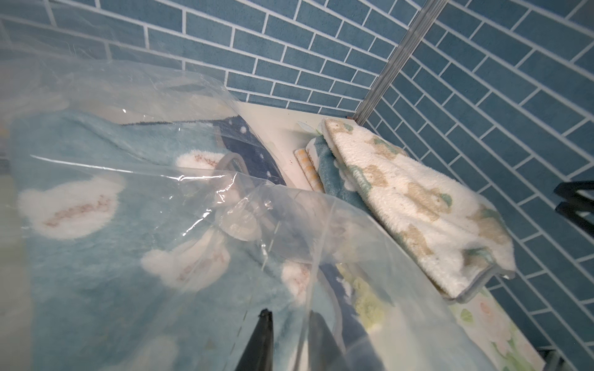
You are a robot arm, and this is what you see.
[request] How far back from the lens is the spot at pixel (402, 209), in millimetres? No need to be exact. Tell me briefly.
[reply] I'd say 306 millimeters.
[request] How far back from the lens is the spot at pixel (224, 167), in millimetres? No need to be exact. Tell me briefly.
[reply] I'd say 250 millimeters.
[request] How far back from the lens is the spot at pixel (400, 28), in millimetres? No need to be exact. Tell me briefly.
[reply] I'd say 557 millimeters.
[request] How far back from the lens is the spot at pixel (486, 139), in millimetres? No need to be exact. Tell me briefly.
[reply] I'd say 482 millimeters.
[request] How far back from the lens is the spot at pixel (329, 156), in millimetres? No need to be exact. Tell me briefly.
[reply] I'd say 386 millimeters.
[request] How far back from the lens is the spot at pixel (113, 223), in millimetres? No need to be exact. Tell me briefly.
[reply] I'd say 156 millimeters.
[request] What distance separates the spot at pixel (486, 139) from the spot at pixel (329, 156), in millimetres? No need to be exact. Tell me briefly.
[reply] approx 399 millimeters
